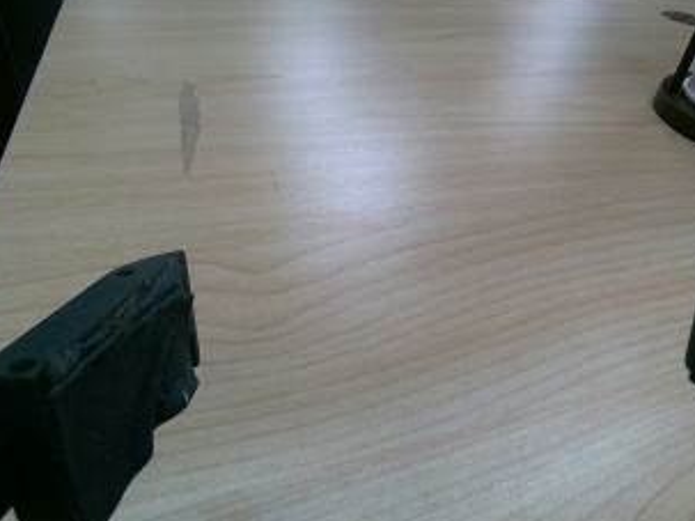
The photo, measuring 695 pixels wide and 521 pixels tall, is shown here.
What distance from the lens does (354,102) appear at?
0.911ft

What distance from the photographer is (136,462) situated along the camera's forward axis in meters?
0.074

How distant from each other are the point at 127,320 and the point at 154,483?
0.223 ft

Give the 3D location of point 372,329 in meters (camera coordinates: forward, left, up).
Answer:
(0.159, -0.008, -0.022)

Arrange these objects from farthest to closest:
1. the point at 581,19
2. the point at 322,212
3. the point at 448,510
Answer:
1. the point at 581,19
2. the point at 322,212
3. the point at 448,510

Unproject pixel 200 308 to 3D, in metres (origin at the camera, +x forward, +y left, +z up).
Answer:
(0.163, 0.046, -0.015)

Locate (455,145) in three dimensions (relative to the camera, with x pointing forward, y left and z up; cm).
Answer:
(24.9, -5.5, 5.8)

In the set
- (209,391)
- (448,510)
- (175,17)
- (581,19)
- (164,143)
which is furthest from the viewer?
(581,19)

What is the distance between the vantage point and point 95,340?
6.6cm

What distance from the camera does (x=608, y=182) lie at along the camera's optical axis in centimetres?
23.2

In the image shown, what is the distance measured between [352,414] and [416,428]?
0.018 metres

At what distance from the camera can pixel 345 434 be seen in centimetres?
13.2

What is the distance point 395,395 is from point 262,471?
0.041 metres

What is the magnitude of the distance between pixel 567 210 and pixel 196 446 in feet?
0.570

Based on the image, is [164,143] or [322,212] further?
[164,143]

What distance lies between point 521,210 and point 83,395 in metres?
0.187

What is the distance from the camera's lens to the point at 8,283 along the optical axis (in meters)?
0.167

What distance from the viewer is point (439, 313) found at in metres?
0.165

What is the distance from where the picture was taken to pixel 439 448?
0.425 feet

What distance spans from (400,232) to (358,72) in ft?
0.509

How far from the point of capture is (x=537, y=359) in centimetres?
15.2

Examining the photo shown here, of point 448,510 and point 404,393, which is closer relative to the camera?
point 448,510

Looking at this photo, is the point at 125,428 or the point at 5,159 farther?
the point at 5,159
